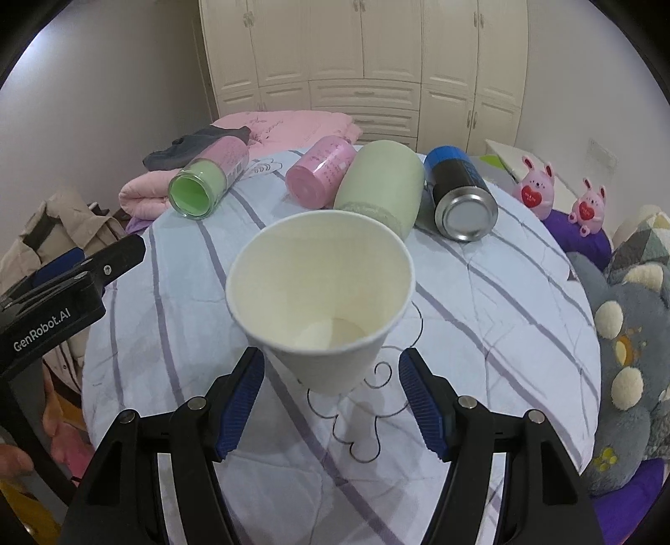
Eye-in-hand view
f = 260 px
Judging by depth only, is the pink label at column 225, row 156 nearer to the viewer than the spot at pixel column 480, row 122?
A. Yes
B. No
A
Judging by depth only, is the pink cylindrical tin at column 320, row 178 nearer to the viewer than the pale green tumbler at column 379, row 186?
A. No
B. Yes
A
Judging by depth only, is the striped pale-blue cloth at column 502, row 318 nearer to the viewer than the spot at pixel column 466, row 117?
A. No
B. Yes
B
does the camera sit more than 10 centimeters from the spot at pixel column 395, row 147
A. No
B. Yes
B
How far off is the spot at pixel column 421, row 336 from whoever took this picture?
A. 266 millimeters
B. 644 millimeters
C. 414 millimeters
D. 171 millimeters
D
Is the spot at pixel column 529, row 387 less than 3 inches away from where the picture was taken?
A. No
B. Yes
A
